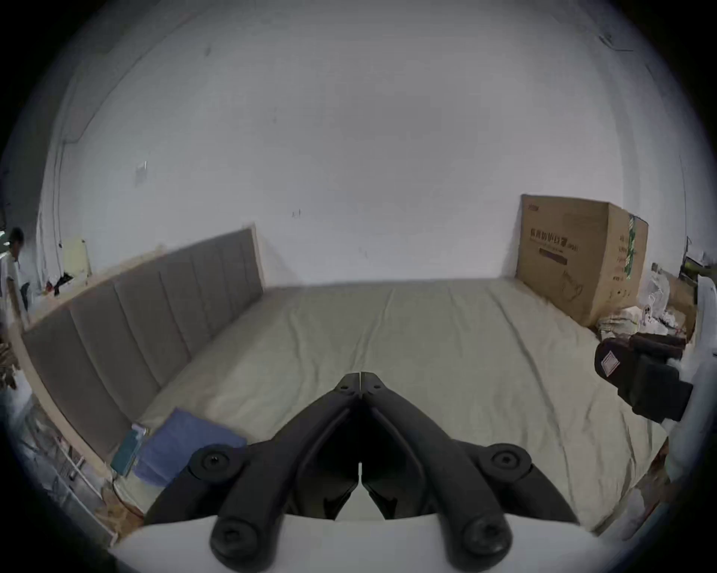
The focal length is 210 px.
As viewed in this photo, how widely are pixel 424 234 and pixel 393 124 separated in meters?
0.591

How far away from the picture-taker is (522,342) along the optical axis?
0.524 meters

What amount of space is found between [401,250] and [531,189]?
886 millimetres

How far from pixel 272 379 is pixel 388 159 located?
1023 millimetres

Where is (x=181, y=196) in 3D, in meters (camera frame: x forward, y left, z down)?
(0.969, 1.140, -0.589)

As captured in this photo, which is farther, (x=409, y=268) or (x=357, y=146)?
(x=409, y=268)

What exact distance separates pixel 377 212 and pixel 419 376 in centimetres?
79.2

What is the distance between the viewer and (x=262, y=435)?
333 mm

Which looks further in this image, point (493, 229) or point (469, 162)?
point (493, 229)

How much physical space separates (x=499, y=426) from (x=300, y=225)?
1.117 metres

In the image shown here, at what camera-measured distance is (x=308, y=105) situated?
798 millimetres

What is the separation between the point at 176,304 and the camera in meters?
0.517

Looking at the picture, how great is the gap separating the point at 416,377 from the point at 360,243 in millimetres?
749

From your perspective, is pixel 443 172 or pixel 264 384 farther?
pixel 443 172

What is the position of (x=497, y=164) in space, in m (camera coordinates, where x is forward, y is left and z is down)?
(0.853, -0.740, -0.661)

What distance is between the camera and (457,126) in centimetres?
79.8

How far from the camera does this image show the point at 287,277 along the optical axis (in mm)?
1150

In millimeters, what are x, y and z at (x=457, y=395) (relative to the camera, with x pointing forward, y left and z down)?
(402, -220, 242)

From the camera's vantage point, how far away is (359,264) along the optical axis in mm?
1104

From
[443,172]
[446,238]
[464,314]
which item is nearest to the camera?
[464,314]

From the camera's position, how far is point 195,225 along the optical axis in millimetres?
1042

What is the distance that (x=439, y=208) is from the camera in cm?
97.5

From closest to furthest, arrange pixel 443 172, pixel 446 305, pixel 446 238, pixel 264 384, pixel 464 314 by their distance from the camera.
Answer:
pixel 264 384 < pixel 464 314 < pixel 446 305 < pixel 443 172 < pixel 446 238
